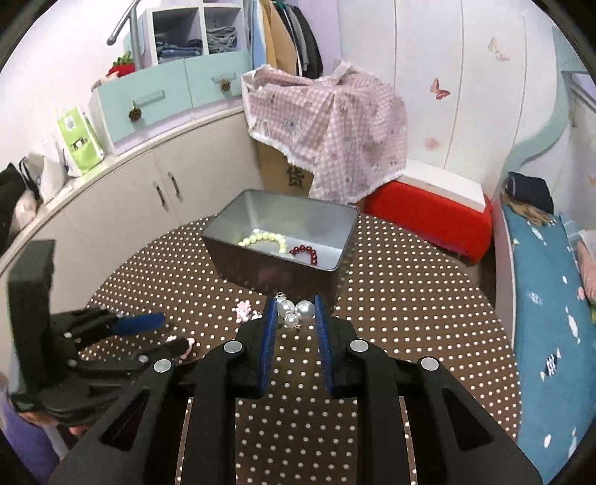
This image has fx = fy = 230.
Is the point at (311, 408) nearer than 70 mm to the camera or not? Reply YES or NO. NO.
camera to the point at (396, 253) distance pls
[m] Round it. The point at (396, 253) sits about 0.27 m away.
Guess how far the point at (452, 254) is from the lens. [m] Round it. The depth is 1.16 m.
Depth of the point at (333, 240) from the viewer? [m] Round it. About 0.28 m from the camera.
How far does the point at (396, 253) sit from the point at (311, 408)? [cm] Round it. 21 cm
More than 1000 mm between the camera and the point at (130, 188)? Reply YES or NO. NO.
